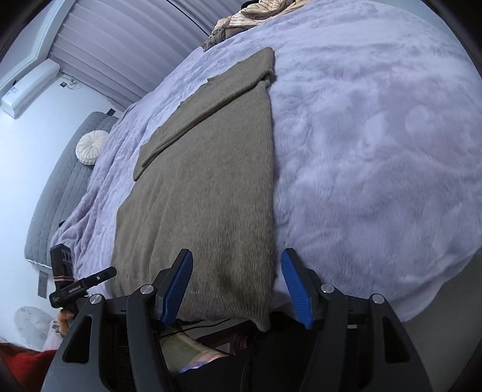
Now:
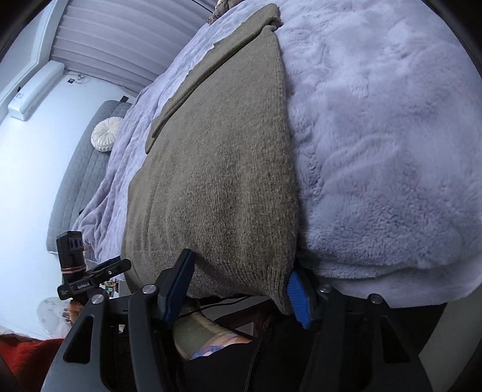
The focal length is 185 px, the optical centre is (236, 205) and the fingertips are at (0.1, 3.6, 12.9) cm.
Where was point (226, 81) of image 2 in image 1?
[221, 140]
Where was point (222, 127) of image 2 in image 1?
[220, 196]
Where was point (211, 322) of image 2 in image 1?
[194, 341]
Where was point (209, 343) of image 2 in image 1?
[195, 360]
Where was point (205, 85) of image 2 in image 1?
[199, 131]
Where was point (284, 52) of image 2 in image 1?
[275, 124]
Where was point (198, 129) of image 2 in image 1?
[197, 188]
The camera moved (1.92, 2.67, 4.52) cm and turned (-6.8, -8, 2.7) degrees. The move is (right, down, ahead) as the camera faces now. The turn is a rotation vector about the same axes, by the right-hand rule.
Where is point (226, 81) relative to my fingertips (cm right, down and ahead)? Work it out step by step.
Same point in image 1: (221, 140)
Lens distortion: too large to triangulate
Estimated depth: about 16.5 cm
Right of the camera: about -1.0 cm
Down from the camera: about -13.2 cm
From the fingertips = (right, down, depth) - fingertips = (-1.0, -13.2, 16.5) - (0.1, 3.6, 12.9) = (-1.1, -16.8, 3.6) cm
Is that point where the fingertips would close? no
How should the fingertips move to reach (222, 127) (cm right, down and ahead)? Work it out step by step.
Same point in image 1: (220, 196)
Lens distortion: too large to triangulate
Estimated depth: about 12.5 cm
Right of the camera: about -1.0 cm
Down from the camera: about -5.7 cm
From the fingertips = (right, down, depth) - fingertips = (-1.0, -5.7, 12.5) - (0.1, 3.6, 12.9) = (-1.1, -9.3, -0.4) cm
Is that point where the fingertips would close? no
